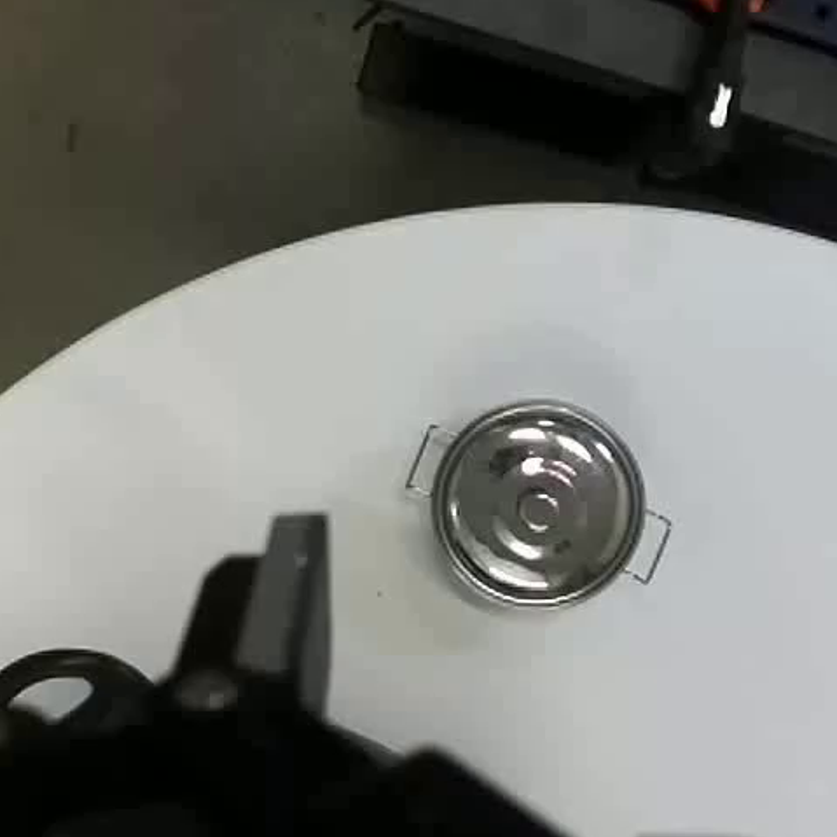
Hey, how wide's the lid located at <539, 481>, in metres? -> 0.098m
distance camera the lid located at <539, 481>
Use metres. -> 0.601m
